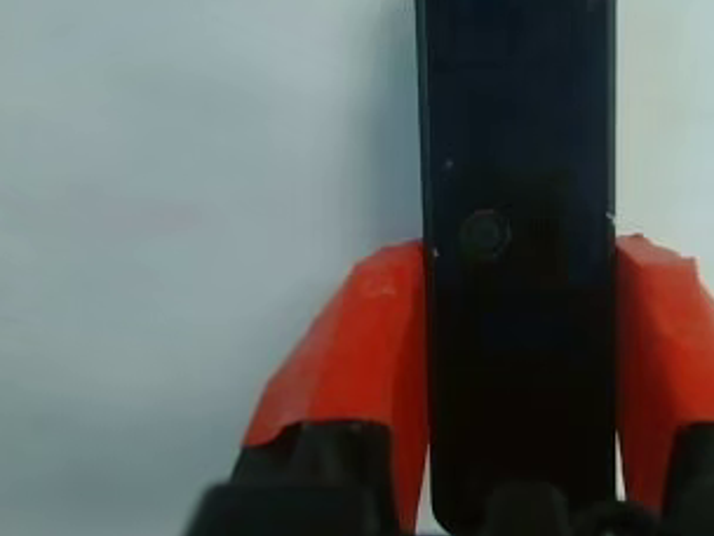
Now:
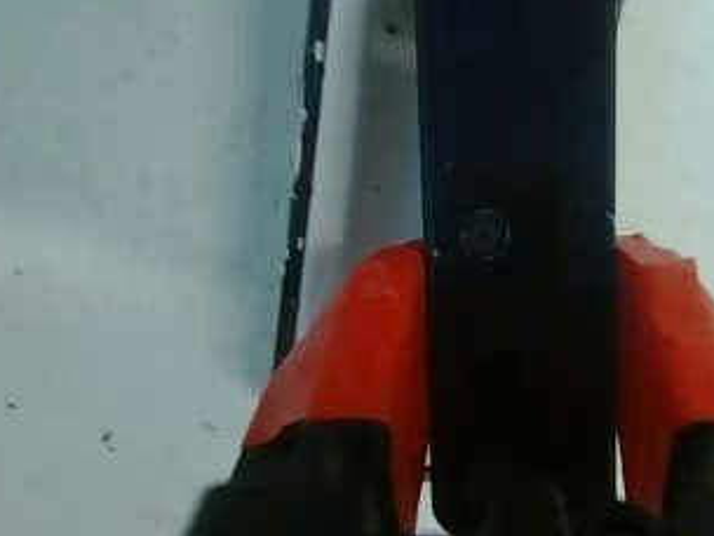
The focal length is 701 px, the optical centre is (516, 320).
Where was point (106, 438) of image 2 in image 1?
out of view
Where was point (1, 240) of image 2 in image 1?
out of view
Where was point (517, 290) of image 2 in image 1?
moved
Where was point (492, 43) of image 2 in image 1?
moved
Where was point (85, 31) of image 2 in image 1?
out of view
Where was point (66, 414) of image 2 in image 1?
out of view
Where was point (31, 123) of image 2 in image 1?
out of view
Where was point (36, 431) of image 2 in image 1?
out of view
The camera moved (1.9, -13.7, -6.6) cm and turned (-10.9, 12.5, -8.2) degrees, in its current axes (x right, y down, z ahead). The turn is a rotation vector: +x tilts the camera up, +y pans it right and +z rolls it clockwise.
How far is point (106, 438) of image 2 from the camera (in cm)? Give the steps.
In image 1: out of view, so can't triangulate
Depth by eye ≈ 14.2 cm
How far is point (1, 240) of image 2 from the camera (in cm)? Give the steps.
In image 1: out of view, so can't triangulate
Depth by eye ≈ 12.6 cm
